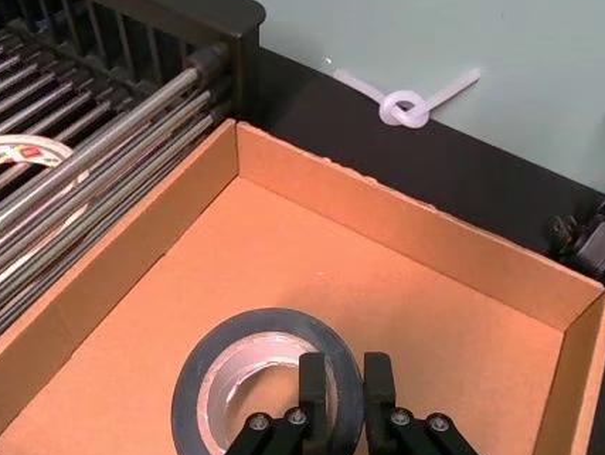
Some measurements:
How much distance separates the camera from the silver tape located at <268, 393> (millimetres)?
240 mm
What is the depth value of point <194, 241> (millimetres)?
289 mm
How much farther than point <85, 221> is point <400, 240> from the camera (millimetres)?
45 mm
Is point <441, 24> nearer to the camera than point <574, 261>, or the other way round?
point <574, 261>
